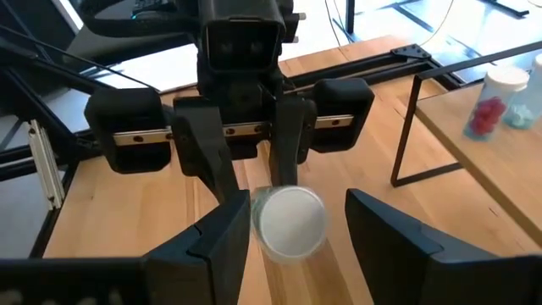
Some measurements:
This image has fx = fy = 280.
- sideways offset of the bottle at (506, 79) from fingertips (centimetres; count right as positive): 16
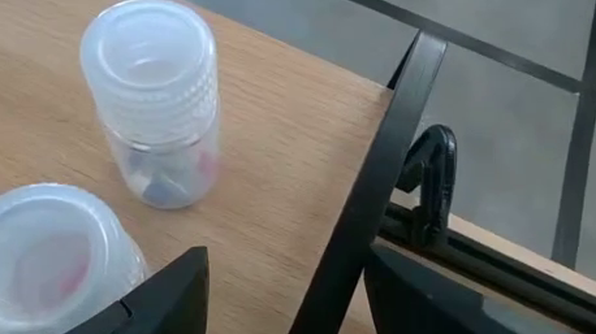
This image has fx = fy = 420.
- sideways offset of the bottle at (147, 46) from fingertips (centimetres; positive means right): -4
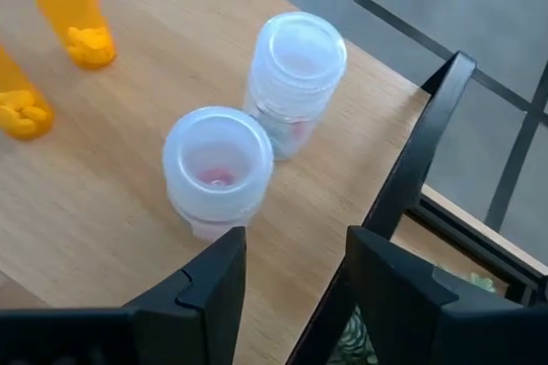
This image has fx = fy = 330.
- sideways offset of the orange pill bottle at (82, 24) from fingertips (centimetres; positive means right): -9
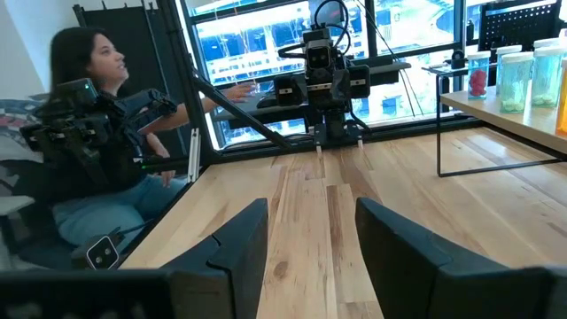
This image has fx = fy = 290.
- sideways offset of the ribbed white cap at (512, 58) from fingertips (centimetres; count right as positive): 23
